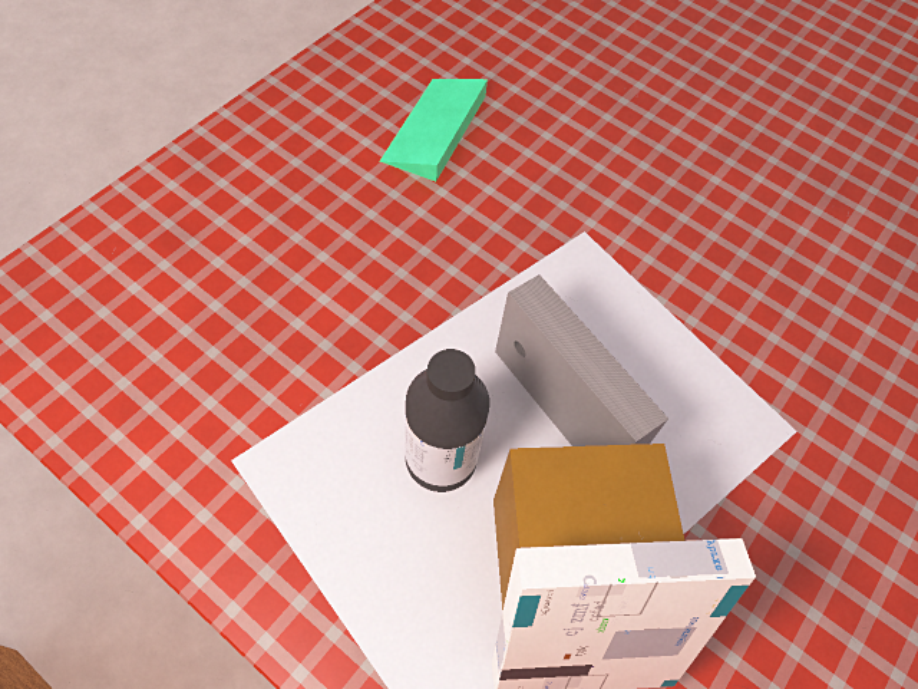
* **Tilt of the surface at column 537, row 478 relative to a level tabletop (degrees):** 0°
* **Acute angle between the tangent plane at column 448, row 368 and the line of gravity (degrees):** 90°
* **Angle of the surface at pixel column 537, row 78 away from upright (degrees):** 90°
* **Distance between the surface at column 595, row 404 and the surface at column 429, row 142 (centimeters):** 33.9 cm
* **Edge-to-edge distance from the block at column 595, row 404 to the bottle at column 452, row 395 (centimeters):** 6.4 cm
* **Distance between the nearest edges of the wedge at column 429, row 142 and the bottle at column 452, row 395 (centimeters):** 25.6 cm
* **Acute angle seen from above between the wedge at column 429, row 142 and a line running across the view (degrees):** 67°
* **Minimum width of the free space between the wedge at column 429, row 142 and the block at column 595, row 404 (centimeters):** 18.7 cm
